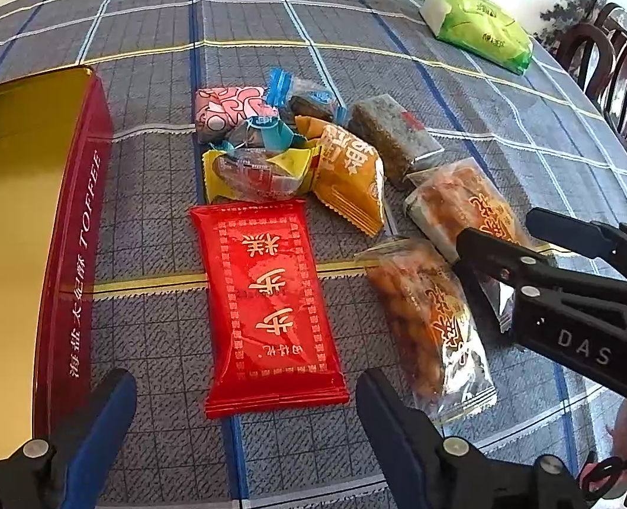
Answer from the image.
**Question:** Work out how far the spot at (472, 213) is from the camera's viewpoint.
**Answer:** 18.9 centimetres.

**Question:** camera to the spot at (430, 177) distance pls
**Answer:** 20.0 centimetres.

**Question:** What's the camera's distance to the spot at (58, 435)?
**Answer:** 6.3 centimetres.

